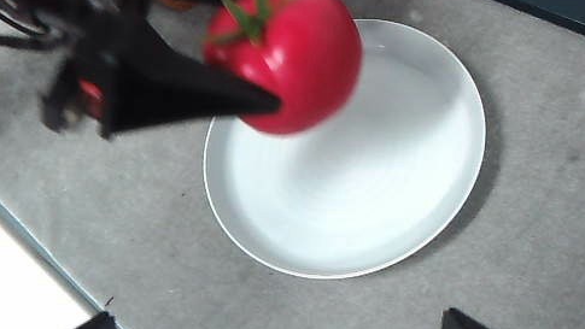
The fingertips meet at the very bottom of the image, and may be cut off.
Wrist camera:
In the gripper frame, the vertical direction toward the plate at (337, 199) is down.
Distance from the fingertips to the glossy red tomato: 15.4 cm.
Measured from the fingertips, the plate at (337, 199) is 23.5 cm away.
